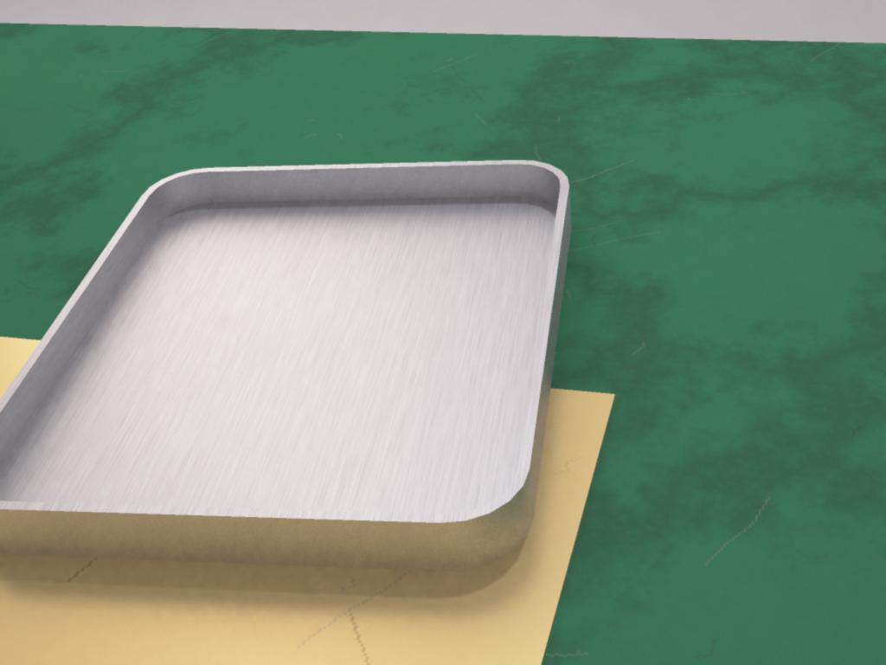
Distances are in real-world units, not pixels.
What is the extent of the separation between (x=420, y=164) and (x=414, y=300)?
2.21 inches

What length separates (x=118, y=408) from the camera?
0.296 m

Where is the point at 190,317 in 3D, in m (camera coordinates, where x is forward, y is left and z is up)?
(0.325, 0.068, 0.004)

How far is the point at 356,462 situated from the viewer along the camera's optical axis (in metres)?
0.270

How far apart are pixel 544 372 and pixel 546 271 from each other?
5.6 centimetres

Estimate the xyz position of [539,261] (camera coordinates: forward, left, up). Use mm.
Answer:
(329, -26, 19)

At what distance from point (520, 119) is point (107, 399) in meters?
0.178

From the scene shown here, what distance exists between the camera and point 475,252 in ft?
1.102

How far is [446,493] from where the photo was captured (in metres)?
0.259

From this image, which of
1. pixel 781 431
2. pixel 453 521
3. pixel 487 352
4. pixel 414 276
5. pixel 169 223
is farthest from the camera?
pixel 169 223

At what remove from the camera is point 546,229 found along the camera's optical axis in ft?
1.122

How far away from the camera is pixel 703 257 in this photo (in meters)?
0.329

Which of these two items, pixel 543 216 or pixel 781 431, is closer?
pixel 781 431

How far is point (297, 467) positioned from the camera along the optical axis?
0.271 m

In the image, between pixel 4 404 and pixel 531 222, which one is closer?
pixel 4 404

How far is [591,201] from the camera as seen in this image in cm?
36.0

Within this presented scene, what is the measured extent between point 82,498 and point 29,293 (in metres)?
0.103

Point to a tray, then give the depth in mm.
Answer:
(299, 371), 300 mm
